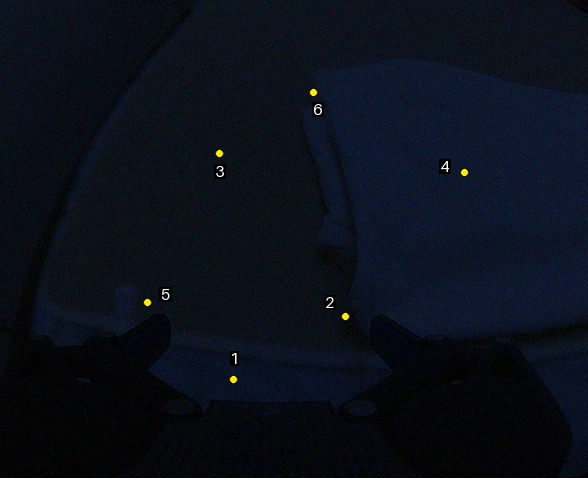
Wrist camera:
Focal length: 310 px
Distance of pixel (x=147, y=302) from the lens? Roughly 234 millimetres.
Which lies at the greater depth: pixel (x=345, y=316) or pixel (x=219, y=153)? Pixel (x=219, y=153) sits farther back.
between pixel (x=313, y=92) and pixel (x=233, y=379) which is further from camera Pixel (x=313, y=92) is further away.
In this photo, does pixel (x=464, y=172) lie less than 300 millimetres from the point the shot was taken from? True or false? True
